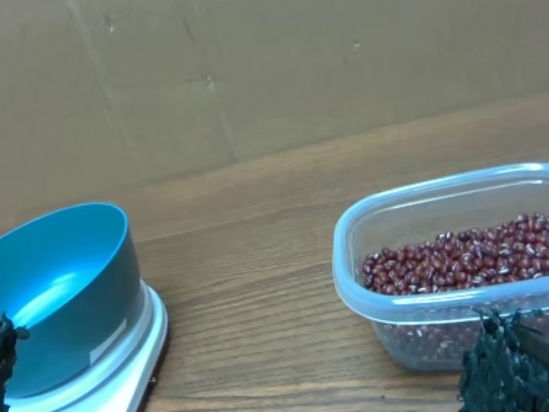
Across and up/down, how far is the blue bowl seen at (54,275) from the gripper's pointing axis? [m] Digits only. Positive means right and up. -0.17, -0.19
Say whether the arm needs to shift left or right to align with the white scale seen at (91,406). left
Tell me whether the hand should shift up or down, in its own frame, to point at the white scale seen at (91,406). down
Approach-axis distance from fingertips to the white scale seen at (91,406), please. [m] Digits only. 0.15
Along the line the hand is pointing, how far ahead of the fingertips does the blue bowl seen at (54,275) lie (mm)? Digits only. 271
